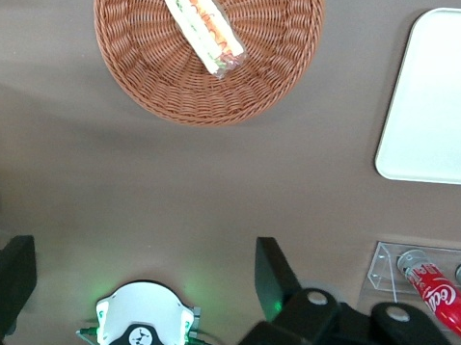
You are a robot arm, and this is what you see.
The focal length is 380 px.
### Which half of the photo should I crop off to remove the part of the round reddish-brown wicker basket at [125, 69], left or right?
left

### If the camera were level and pointing due south, would the round reddish-brown wicker basket at [125, 69] be toward the west or east?
east

